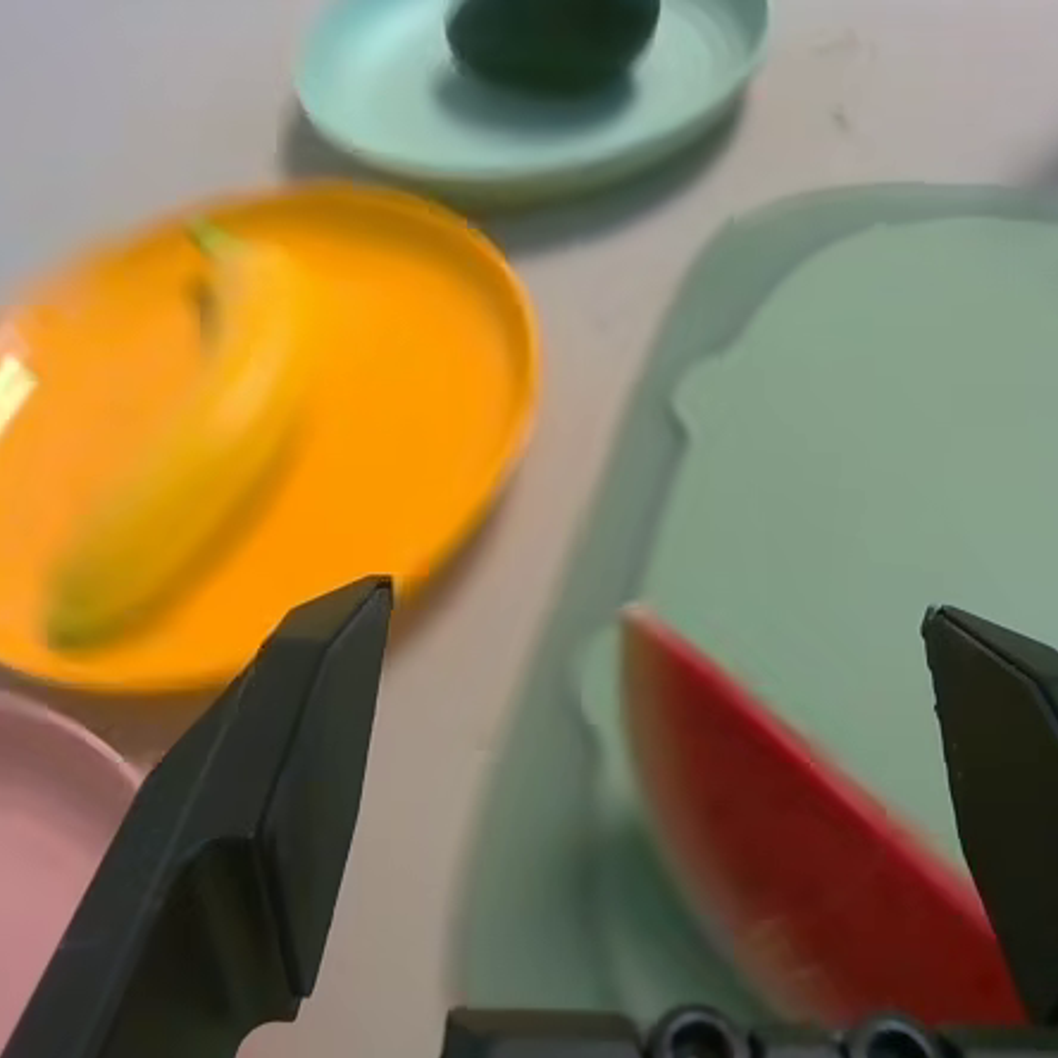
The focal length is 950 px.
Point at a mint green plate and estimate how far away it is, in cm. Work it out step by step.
Pixel: (382, 89)
Endpoints: (301, 101), (735, 101)
Span in pixels = 735 − 301 = 434 px
Physical span ≈ 17.9 cm
Depth = focal length × physical span / span in pixels = 950 × 17.9 / 434 = 39.2 cm
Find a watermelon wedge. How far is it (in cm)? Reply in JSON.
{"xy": [832, 906], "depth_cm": 17.3}
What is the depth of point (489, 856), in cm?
23.4
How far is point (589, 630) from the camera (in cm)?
26.3
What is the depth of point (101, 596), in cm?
27.4
